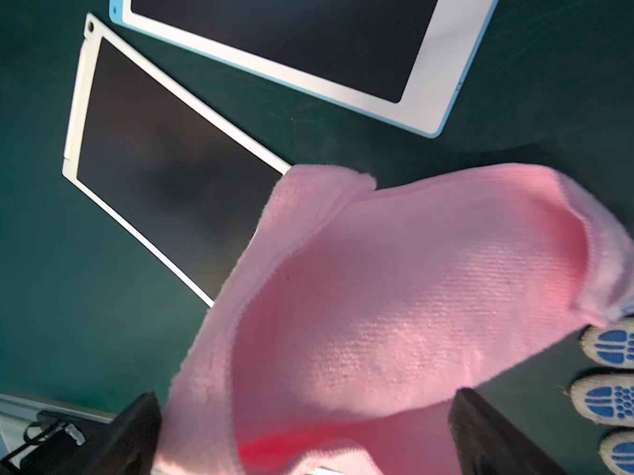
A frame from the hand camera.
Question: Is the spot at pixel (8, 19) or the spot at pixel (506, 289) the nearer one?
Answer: the spot at pixel (506, 289)

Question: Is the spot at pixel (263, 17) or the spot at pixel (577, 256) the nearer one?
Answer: the spot at pixel (577, 256)

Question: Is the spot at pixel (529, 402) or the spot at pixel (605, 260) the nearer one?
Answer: the spot at pixel (605, 260)

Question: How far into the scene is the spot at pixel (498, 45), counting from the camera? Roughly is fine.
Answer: 18 cm

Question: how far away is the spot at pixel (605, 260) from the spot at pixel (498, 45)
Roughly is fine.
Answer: 11 cm

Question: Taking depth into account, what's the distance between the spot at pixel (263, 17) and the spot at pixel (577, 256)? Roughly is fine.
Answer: 23 cm

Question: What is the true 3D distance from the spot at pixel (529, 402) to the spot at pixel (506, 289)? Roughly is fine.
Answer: 11 cm

